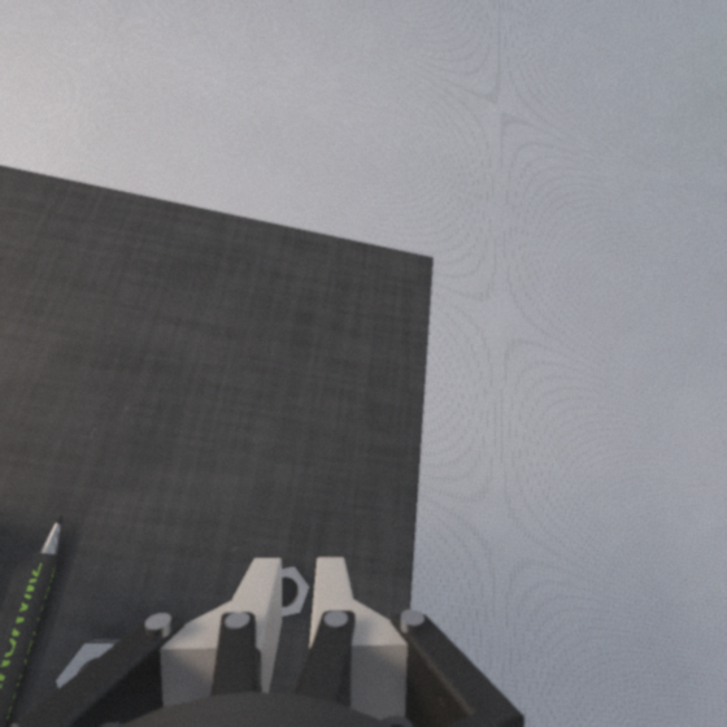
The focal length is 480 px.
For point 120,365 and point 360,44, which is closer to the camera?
point 120,365

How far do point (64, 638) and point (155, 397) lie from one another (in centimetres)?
11.2

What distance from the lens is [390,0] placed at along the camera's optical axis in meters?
1.702

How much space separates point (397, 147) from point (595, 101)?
82.1 centimetres

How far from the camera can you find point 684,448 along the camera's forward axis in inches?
48.54

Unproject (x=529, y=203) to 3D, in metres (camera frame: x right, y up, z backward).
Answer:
(0.506, 0.490, -1.457)

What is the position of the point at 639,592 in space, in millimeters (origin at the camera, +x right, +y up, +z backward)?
(620, -515, -1070)

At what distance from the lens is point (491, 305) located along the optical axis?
1.288m

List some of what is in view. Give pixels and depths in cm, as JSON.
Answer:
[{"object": "pen", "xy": [27, 621], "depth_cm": 19.9}, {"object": "nut", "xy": [301, 592], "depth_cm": 22.0}]

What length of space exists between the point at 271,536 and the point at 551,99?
1.882m

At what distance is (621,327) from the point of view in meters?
1.342

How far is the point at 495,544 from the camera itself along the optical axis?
41.33 inches

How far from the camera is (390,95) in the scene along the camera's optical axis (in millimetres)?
1520

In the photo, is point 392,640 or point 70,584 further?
point 70,584

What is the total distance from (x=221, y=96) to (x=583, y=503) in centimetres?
147.1

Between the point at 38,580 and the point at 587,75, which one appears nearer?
the point at 38,580

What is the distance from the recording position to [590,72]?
1.765 meters

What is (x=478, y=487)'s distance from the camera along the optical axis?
3.580 ft
